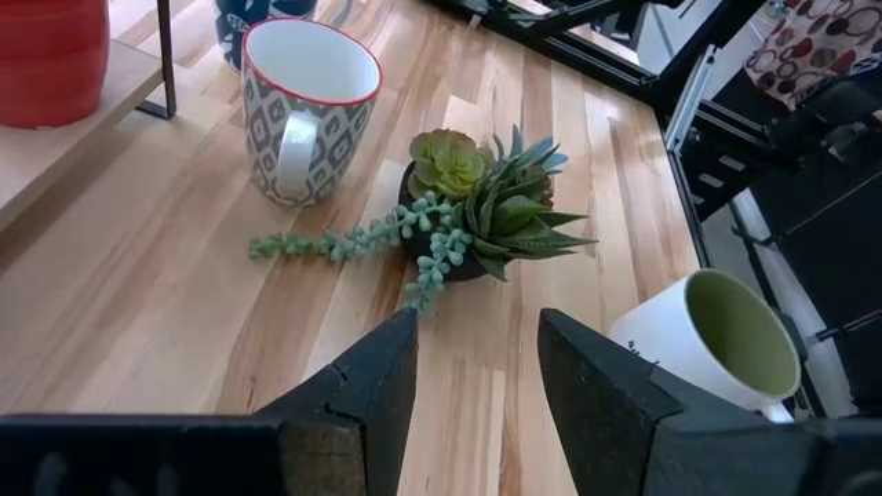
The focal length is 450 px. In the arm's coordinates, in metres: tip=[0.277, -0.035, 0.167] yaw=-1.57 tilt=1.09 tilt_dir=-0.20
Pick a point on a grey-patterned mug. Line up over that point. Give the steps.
Grey-patterned mug: pixel (310, 70)
Where the gripper would land: (344, 490)
Error right in the image ≈ -0.076 m
Error up in the image ≈ 0.238 m
Image right, in the arm's axes = (cos(yaw), sin(yaw)) = (cos(-1.57), sin(-1.57)) = (0.001, -1.000)
Image up, in the arm's axes = (-sin(yaw), cos(yaw)) = (1.000, 0.001)
Move = error right * image right + error up * image up = -0.076 * (0.001, -1.000) + 0.238 * (1.000, 0.001) = (0.238, 0.076) m
Goal = tip + move = (0.277, -0.035) + (0.238, 0.076) = (0.515, 0.041) m
Distance to move = sqrt(0.238^2 + 0.076^2) = 0.250 m
Lined up before moving (within 0.02 m)? 0.250 >= 0.02, so no
